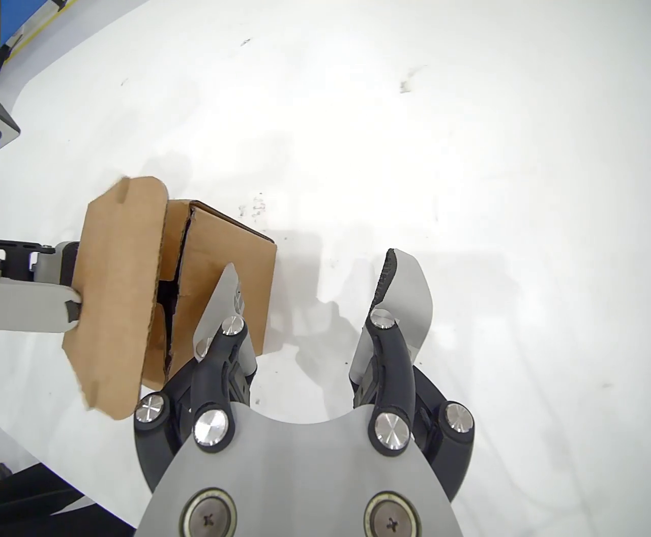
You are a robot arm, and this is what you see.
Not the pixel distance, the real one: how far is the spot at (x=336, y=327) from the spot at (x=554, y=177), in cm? 15.7 cm
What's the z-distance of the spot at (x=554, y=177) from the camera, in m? 0.126 m
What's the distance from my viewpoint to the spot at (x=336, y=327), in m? 0.160 m
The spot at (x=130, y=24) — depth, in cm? 30.3 cm
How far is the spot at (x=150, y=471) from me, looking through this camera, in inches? 2.3 in
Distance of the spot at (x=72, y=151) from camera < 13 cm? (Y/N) N
